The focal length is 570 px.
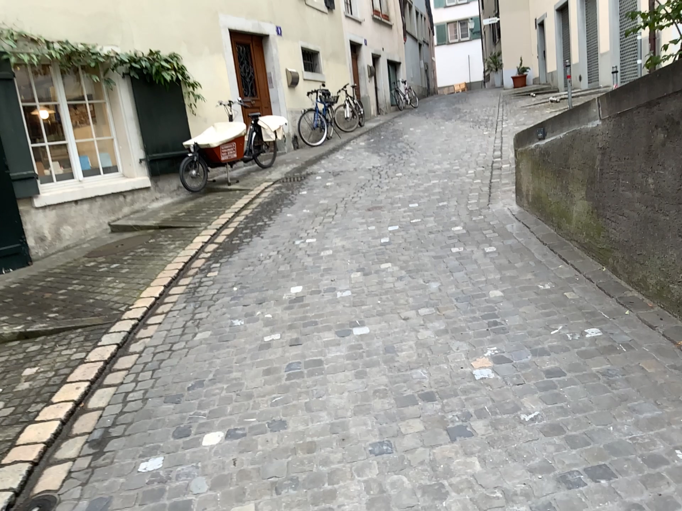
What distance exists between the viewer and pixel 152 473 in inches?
94.2

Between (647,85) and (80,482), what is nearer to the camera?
(80,482)

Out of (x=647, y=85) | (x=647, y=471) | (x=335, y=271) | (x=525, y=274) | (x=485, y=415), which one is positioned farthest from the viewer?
(x=335, y=271)

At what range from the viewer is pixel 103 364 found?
11.3ft

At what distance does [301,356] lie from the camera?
3182 millimetres

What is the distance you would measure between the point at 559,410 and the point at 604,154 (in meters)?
1.83

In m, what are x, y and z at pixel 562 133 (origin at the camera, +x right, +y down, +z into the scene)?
(1.58, -0.85, 3.95)

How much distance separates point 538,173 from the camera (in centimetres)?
450

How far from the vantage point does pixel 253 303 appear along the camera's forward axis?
4.05 meters

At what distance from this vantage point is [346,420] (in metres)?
2.54

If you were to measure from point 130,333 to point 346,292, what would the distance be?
4.91 feet

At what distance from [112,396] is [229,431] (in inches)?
34.5

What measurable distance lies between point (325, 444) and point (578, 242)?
2.40m

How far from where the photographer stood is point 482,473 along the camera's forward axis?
208 cm

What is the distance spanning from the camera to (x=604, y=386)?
2.46 meters

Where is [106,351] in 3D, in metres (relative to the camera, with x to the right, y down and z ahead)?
(-1.45, 0.61, 3.60)

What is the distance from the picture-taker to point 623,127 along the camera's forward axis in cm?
325

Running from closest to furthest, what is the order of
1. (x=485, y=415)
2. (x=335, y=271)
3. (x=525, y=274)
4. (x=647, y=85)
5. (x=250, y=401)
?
(x=485, y=415)
(x=250, y=401)
(x=647, y=85)
(x=525, y=274)
(x=335, y=271)

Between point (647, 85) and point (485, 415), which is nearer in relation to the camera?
point (485, 415)

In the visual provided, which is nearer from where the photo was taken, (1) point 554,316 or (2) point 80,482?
(2) point 80,482

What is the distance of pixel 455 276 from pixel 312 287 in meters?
1.03

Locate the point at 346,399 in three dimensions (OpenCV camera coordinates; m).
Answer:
(0.05, 0.68, 2.70)

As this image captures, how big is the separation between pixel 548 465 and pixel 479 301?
4.89 feet
